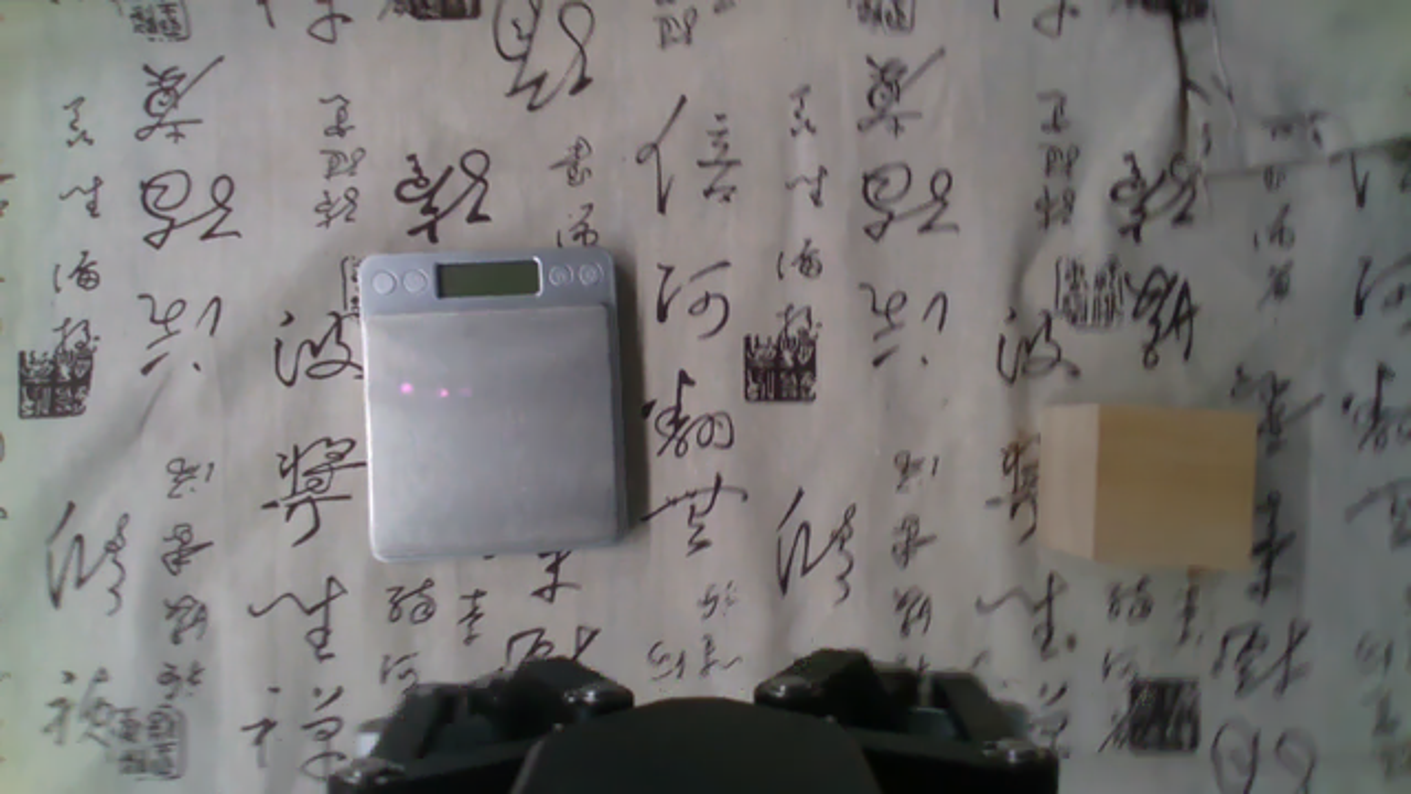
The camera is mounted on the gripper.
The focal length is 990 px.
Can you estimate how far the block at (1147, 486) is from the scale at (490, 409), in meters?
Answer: 0.255 meters
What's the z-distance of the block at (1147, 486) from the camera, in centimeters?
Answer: 36.9 centimeters
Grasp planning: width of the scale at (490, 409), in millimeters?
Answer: 102 millimeters
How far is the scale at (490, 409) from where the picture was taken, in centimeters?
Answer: 40.4 centimeters
